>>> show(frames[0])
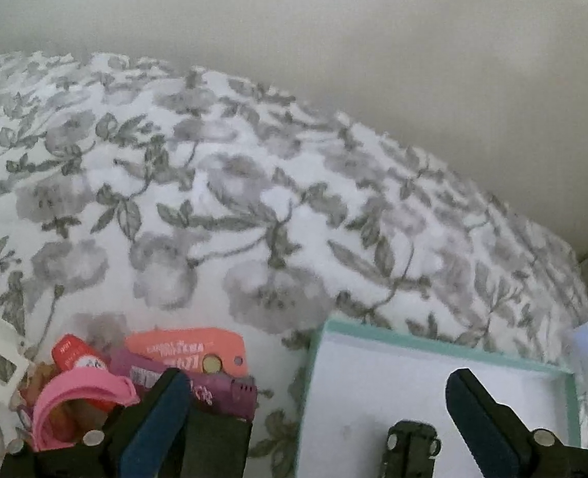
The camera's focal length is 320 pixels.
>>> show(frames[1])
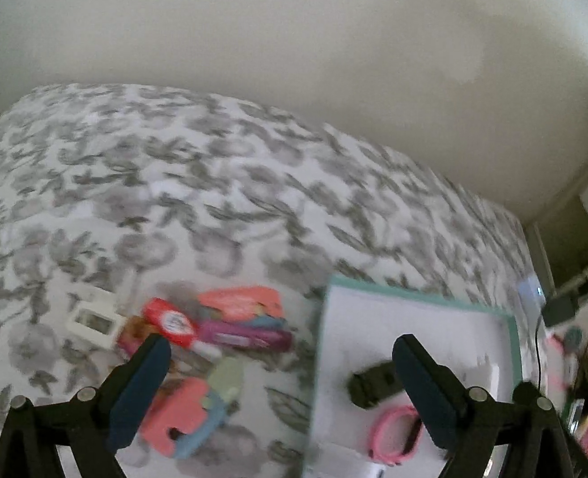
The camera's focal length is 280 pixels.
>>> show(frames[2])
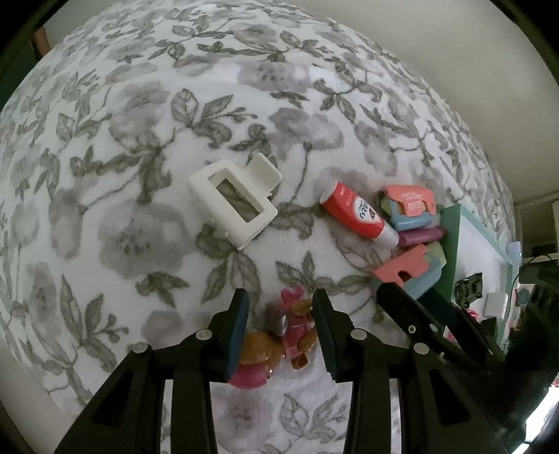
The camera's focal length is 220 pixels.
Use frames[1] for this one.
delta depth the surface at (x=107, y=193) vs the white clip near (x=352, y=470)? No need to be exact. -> My estimate is 12 cm.
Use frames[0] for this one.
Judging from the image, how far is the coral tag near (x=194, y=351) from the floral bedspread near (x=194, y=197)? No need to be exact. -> Estimated: 13 cm.
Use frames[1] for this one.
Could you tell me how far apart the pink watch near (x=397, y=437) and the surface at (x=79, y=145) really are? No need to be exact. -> About 57 cm.
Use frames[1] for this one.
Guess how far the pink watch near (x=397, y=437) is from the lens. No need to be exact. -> About 20 cm from the camera.
